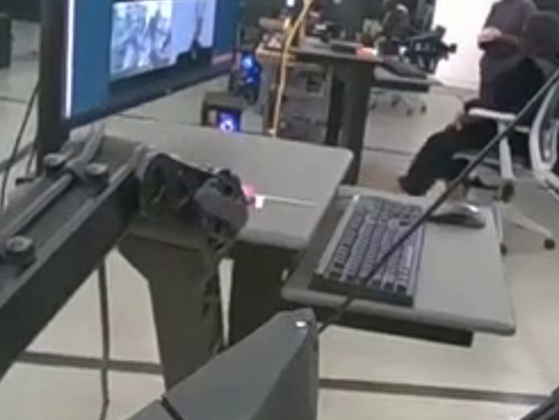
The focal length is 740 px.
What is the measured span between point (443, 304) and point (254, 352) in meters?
1.06

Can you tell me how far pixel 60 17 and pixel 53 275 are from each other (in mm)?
775

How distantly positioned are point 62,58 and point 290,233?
42.2 cm

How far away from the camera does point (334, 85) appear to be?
357.0cm

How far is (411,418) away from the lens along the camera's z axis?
97.01 inches

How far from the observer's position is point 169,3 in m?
1.34

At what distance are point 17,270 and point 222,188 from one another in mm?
158

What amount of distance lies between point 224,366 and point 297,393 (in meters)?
0.01

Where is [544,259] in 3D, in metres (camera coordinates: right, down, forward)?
(1.490, 0.279, 3.998)

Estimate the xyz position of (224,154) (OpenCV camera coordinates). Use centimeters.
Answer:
(-10.9, -11.9, 160.8)

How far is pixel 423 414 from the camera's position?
249.9 centimetres

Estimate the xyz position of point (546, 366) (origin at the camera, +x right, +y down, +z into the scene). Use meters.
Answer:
(1.078, 0.634, 2.871)

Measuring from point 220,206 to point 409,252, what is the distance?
2.849 feet

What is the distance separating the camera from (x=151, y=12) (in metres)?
1.28

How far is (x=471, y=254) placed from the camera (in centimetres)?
134.1

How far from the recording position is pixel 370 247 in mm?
1257

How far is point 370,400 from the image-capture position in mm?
2552

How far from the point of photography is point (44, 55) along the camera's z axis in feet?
3.50
